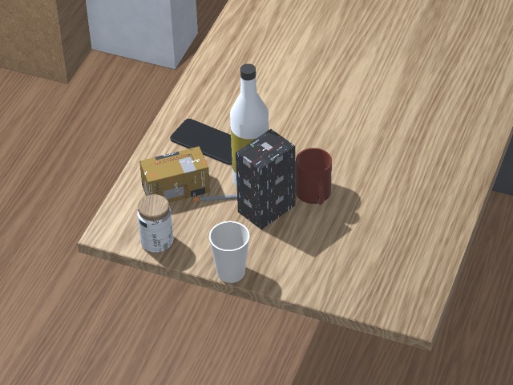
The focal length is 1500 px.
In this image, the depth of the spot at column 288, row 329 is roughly 3.81 m.
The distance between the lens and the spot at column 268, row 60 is 3.35 m.
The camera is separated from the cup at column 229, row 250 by 2.82 m.
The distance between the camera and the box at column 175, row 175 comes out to 3.00 m.
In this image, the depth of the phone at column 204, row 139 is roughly 3.17 m.
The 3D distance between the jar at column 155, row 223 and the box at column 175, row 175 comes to 0.15 m.
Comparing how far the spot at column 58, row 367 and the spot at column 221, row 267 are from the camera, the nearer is the spot at column 221, row 267.
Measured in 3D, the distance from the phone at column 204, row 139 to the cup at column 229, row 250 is 0.42 m.
